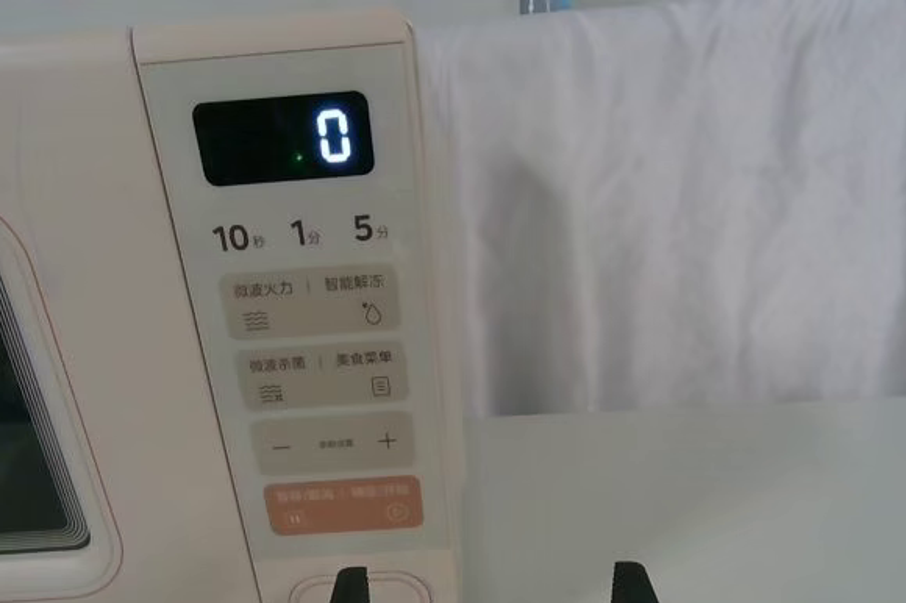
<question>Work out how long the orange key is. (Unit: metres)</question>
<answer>around 0.060 m</answer>
